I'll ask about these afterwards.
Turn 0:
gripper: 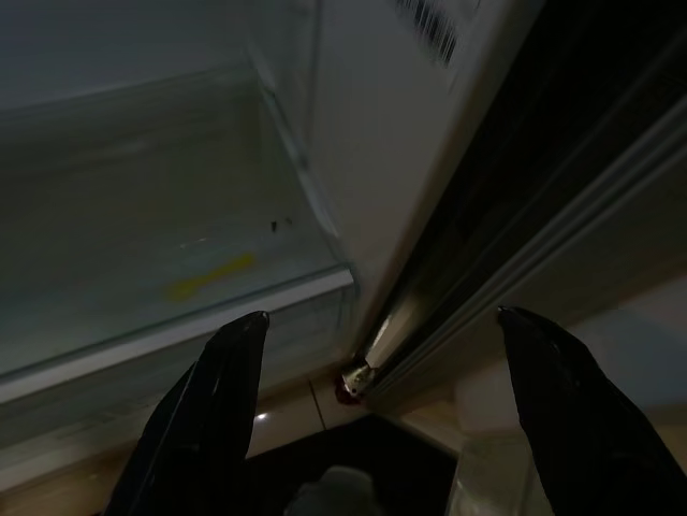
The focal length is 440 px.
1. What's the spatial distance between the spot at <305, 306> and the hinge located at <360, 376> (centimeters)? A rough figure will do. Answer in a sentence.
The distance is about 29 cm.
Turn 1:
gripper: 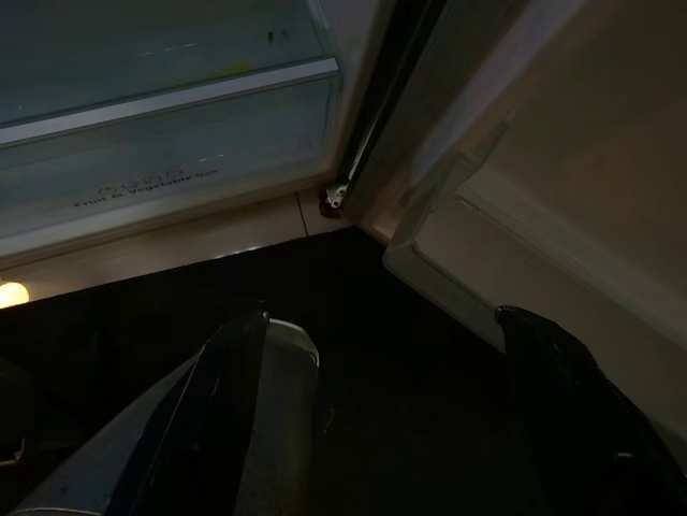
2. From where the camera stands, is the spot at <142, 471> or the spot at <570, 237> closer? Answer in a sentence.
The closer one is the spot at <142, 471>.
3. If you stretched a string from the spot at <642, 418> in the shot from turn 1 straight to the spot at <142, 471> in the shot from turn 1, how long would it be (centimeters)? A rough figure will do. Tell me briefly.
roughly 8 cm
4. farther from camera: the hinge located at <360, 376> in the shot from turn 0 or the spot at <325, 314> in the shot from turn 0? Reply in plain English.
The hinge located at <360, 376> in the shot from turn 0, I'd say.
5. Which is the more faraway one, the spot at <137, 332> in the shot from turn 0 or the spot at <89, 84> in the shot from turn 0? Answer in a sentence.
The more distant is the spot at <89, 84> in the shot from turn 0.
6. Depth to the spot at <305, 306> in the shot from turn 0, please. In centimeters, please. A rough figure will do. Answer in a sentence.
I'd estimate 35 cm.
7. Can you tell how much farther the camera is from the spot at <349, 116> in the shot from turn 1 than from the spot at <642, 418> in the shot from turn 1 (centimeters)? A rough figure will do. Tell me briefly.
Roughly 36 cm.
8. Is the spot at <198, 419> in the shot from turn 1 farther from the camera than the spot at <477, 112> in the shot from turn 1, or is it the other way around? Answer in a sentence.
The spot at <477, 112> in the shot from turn 1 sits farther back.
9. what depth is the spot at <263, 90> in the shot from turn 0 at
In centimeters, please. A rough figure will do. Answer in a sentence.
The camera is 41 cm from the spot at <263, 90> in the shot from turn 0.
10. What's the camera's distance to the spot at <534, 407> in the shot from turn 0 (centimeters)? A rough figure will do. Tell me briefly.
About 9 cm from the camera.
